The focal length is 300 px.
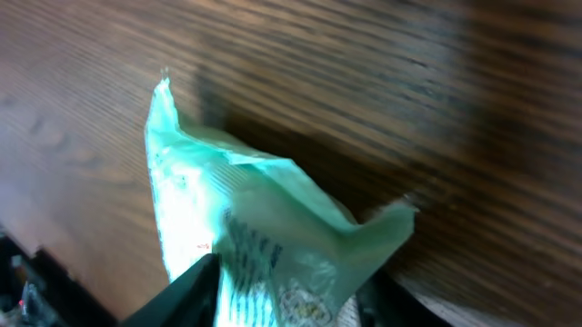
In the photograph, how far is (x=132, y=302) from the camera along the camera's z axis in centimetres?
23.6

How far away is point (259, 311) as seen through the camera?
2.93 inches

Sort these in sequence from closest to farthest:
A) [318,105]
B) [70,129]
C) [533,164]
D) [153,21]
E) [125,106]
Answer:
[533,164] < [318,105] < [153,21] < [125,106] < [70,129]

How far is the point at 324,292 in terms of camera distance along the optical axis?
0.220 feet

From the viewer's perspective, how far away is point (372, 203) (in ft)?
0.278

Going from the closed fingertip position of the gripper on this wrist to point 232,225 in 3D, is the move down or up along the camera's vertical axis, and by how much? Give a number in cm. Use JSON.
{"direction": "up", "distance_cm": 1.9}

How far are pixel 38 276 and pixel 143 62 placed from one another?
0.321 meters

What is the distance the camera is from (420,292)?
8.8cm

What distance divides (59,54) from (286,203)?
148 mm

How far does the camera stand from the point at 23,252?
39.1 centimetres

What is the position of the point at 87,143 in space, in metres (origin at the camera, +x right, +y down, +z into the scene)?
(-0.114, -0.011, 0.166)

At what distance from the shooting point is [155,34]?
10.4 centimetres

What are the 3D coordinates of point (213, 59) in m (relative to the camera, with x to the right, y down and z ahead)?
(-0.024, -0.033, 0.094)

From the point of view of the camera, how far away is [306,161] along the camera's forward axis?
0.091 metres

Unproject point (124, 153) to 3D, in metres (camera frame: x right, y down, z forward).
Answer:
(-0.083, -0.005, 0.149)

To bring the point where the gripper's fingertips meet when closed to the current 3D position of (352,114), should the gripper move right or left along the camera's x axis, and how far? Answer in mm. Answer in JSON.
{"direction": "right", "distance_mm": 17}

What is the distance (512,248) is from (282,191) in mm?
56

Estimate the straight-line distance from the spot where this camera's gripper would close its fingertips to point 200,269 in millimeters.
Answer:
29

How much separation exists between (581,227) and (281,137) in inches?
2.90

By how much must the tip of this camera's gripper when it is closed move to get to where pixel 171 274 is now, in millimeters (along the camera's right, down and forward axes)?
(-43, 6, 12)

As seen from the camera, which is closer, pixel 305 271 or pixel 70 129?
pixel 305 271

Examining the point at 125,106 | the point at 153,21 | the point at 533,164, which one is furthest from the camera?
the point at 125,106

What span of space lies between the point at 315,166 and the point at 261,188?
0.076 feet

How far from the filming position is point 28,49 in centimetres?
15.9

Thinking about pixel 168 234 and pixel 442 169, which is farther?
pixel 168 234

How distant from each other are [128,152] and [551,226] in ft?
0.527
